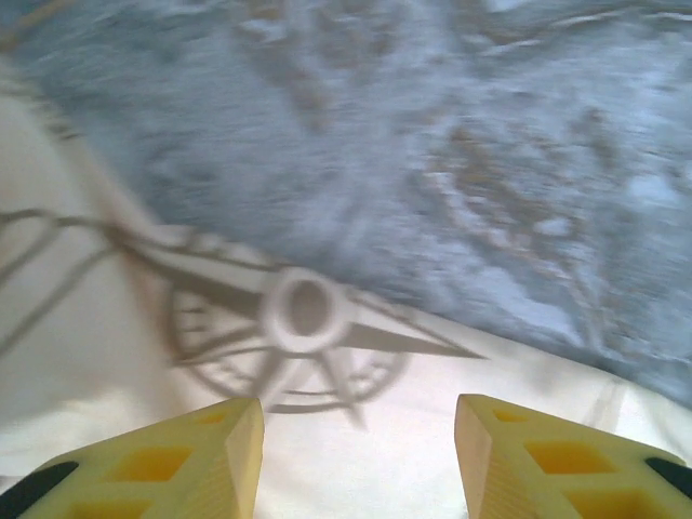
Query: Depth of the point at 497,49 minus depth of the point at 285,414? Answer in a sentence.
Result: Measured from the camera, the point at 497,49 sits behind the point at 285,414 by 22 mm.
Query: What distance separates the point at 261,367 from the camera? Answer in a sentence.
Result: The range from the camera to the point at 261,367 is 121 mm.
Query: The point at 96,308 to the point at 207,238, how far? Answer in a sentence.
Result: A string stretched from the point at 96,308 to the point at 207,238 would measure 32 mm.
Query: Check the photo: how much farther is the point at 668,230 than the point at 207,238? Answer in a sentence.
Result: Along the depth axis, the point at 668,230 lies beyond the point at 207,238 by 82 mm.
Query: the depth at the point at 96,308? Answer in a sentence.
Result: Looking through the camera, the point at 96,308 is about 103 mm away.
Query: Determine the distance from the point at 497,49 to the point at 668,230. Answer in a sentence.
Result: The distance of the point at 497,49 from the point at 668,230 is about 128 mm.
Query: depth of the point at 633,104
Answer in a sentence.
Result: From where the picture was taken, the point at 633,104 is about 179 mm away.
